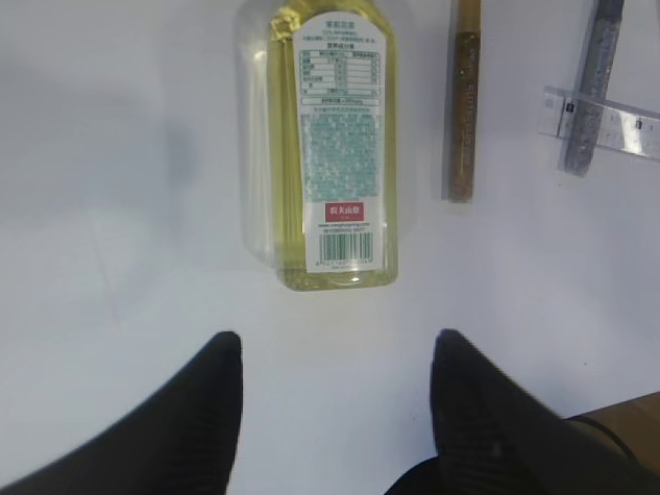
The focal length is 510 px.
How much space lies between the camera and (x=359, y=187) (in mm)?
235

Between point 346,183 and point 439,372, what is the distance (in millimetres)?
134

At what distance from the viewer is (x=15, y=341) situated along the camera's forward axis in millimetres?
268

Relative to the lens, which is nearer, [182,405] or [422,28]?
[182,405]

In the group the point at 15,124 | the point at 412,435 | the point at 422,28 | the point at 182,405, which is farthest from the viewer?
the point at 412,435

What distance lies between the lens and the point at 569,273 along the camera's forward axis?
0.34m

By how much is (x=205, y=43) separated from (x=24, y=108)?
0.10 m

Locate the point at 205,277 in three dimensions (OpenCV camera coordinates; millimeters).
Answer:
(-69, 17, 285)

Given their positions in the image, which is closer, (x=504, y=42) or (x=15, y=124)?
(x=15, y=124)

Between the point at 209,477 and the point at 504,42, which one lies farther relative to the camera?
the point at 504,42

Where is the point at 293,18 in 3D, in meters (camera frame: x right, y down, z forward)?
(-0.016, -0.103, 0.228)

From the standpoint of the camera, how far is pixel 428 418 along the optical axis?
32.4 centimetres

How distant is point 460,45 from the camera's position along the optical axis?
0.29m

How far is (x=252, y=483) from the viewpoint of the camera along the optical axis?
0.30 m

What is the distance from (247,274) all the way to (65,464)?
22.1 cm

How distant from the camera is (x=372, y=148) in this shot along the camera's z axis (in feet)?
0.77

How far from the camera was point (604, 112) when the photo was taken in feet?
1.04

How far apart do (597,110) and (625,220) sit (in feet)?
0.25

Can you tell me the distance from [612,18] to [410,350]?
0.781 feet

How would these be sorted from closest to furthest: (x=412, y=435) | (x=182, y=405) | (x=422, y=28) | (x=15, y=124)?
(x=182, y=405)
(x=15, y=124)
(x=422, y=28)
(x=412, y=435)

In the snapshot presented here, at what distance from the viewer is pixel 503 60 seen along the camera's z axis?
309 millimetres

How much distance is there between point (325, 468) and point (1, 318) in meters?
0.20

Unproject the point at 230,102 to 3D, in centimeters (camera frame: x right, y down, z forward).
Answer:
(-5.4, -7.9, 27.8)
